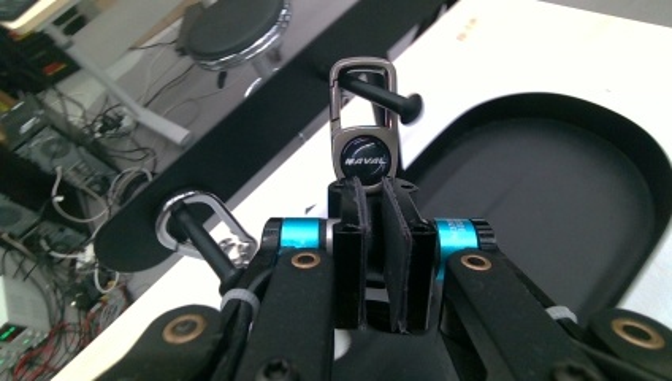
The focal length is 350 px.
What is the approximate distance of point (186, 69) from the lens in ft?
5.600

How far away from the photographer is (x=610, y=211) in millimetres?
241

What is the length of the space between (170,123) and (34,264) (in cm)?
67.2

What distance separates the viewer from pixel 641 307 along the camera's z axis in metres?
0.209

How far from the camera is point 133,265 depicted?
105 millimetres

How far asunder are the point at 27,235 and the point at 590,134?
1.535 meters

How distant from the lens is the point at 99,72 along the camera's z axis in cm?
130.0

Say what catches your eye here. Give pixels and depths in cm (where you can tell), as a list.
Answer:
- keychain (363, 119)
- peg (389, 96)
- black rack (262, 135): 11.5 cm

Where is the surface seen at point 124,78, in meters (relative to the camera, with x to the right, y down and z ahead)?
(-1.141, -0.603, 1.839)

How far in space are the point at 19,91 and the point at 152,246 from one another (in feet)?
6.279

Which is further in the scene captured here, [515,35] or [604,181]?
[515,35]

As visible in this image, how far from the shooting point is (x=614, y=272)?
8.70 inches

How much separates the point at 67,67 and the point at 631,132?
2527 millimetres

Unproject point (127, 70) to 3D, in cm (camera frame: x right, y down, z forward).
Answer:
(-114.5, -65.8, 187.4)

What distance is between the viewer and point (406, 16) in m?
0.129

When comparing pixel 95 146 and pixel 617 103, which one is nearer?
pixel 617 103

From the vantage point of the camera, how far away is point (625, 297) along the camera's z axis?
213mm

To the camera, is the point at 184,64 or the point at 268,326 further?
the point at 184,64
